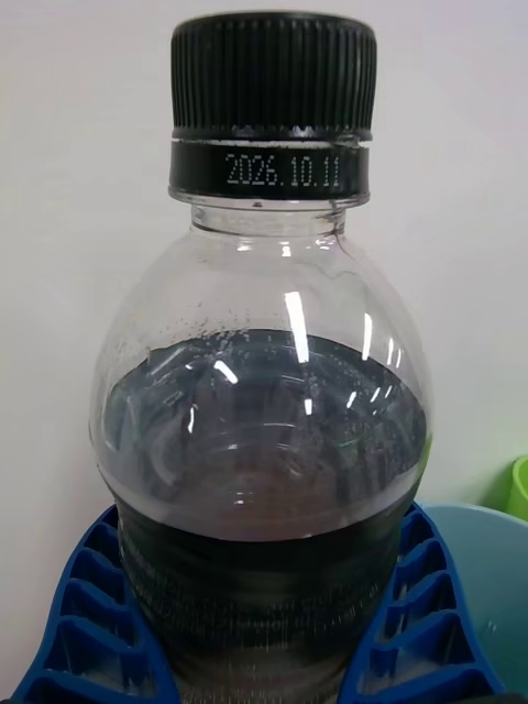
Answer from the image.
What's the z-distance of the spot at pixel (x=501, y=372) from the camera?
About 0.339 metres.
How far off is the spot at pixel (x=490, y=213) from whoever took this picture?
About 0.277 metres.
Next, the distance between the spot at pixel (x=482, y=160) and the spot at pixel (x=509, y=153).
About 0.023 metres.
What's the depth to the spot at pixel (x=420, y=121)?
About 0.237 metres.
Distance between the spot at pixel (x=490, y=213) and the spot at pixel (x=501, y=372) please
About 0.129 metres.
